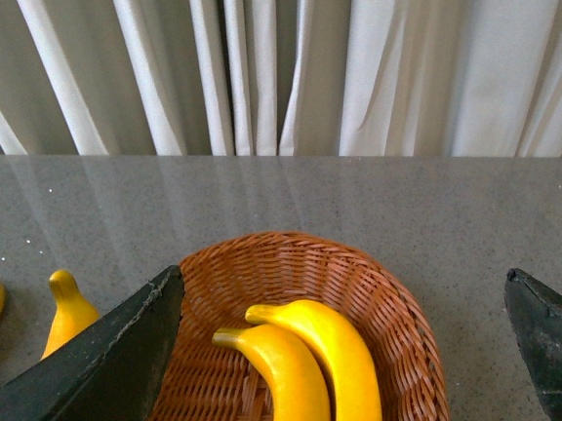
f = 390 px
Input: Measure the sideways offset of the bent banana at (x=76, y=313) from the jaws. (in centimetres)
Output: Left by 19 centimetres
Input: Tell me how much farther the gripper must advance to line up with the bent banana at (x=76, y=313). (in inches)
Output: 5 inches
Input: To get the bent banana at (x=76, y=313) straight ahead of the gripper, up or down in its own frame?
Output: Down
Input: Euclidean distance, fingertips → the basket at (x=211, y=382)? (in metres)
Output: 0.26 metres
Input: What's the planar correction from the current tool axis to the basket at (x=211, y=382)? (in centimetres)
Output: Left by 9 centimetres, down by 22 centimetres
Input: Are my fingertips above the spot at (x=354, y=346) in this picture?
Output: Yes
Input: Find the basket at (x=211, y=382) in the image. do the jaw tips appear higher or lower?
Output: Higher
